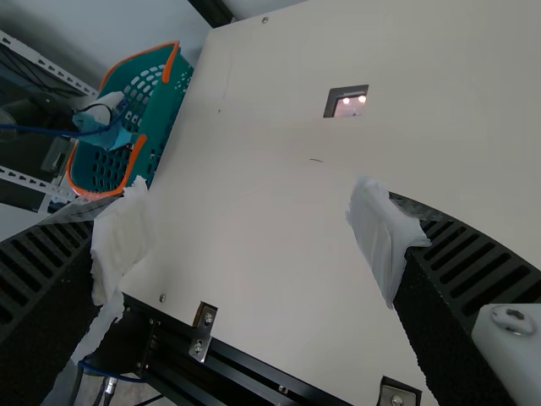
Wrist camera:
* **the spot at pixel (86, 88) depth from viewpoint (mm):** 1151
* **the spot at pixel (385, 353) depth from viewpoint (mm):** 355
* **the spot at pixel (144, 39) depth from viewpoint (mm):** 933
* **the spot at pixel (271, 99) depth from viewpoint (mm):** 574
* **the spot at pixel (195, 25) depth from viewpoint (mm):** 806
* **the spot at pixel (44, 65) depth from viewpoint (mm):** 1044
